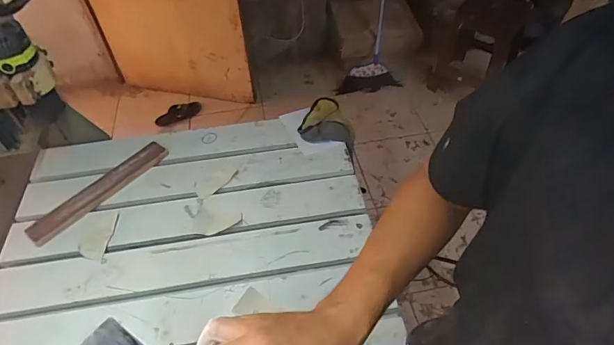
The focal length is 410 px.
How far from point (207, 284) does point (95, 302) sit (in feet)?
0.612

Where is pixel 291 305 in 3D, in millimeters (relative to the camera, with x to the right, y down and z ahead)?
(-26, 222, 688)

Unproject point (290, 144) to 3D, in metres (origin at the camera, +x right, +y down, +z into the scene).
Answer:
(-0.037, -0.064, 0.930)

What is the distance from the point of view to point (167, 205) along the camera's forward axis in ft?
2.716

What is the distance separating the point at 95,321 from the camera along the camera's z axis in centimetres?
66.9

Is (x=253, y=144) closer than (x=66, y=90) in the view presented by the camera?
Yes

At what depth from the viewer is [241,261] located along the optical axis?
2.412 ft

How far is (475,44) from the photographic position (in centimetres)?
215.9

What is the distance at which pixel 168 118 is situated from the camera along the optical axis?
2133 millimetres

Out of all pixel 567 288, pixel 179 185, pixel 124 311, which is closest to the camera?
pixel 567 288

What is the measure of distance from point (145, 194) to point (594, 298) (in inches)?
30.75

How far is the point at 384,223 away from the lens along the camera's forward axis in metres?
0.457

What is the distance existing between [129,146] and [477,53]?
1980 mm

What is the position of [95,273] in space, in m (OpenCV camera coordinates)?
(-0.374, 0.179, 0.728)

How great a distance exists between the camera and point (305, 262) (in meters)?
0.739

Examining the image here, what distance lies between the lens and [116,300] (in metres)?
0.696

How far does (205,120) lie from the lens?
2.155 m

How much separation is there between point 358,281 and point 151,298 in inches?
17.44

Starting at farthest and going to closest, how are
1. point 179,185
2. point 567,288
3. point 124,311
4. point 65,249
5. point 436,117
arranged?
point 436,117 > point 179,185 > point 65,249 > point 124,311 > point 567,288

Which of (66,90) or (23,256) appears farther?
(66,90)

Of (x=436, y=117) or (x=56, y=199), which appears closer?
(x=56, y=199)

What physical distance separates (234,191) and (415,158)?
1295 mm

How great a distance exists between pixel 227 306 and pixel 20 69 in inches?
20.59
